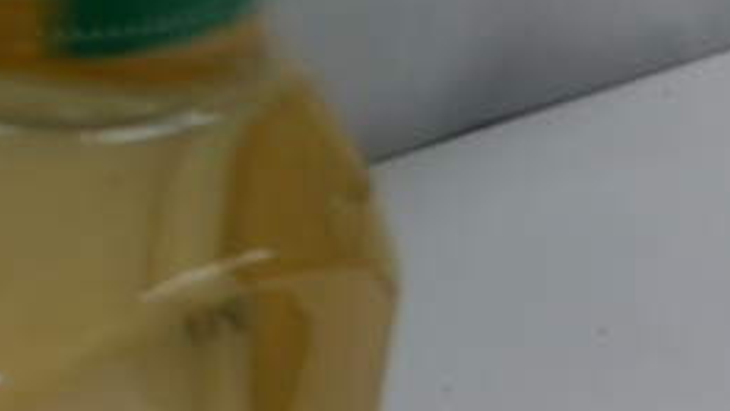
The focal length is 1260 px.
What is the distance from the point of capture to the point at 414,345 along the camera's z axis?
312mm

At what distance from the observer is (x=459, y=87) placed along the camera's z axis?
40.6 centimetres

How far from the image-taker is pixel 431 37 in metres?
0.384

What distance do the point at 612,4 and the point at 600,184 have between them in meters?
0.087

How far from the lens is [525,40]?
417 millimetres

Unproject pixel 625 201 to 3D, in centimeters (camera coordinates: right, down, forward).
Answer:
(7.5, -0.1, 37.7)

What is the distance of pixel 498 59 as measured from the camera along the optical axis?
41.3 cm

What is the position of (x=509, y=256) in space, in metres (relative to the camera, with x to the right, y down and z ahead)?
(0.039, 0.014, 0.348)

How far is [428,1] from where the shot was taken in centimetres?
37.6

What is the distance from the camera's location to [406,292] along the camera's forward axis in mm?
332

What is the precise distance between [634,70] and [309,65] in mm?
162

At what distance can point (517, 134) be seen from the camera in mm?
408

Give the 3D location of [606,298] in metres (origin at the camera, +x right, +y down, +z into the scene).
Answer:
(0.062, 0.024, 0.334)

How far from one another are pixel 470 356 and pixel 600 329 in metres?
0.036

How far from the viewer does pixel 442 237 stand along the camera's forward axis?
354mm
